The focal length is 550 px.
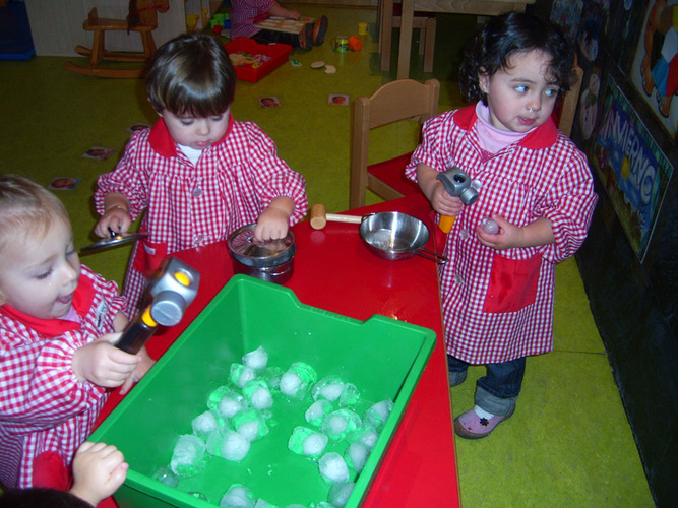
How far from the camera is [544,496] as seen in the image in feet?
5.01

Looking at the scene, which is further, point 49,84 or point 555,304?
point 49,84

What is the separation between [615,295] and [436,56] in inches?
113

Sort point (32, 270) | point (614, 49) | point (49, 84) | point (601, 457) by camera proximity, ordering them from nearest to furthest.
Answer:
point (32, 270)
point (601, 457)
point (614, 49)
point (49, 84)

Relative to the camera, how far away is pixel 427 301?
107cm

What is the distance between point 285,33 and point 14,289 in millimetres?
3753

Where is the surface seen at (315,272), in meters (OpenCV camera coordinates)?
(-0.05, 0.04, 1.14)

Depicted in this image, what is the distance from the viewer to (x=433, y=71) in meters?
3.98

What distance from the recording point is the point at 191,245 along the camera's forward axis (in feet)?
4.63

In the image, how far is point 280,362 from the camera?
104 cm

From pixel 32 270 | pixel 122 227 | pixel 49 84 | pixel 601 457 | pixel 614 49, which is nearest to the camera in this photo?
pixel 32 270

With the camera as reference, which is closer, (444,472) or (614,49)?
(444,472)

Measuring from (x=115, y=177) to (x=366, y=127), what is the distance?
76 centimetres

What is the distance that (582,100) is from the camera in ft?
7.96

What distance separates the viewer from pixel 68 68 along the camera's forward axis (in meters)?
3.70

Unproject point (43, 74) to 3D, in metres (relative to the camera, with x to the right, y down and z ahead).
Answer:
(-2.01, -1.22, 3.72)

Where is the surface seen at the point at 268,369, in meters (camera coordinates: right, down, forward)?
(-0.13, 0.22, 1.03)

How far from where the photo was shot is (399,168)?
2014mm

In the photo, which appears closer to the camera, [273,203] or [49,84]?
[273,203]

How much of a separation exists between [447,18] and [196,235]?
4.43 meters

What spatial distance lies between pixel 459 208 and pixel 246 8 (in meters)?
3.53

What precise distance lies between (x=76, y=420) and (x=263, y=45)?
142 inches

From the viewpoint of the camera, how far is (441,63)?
4109 mm
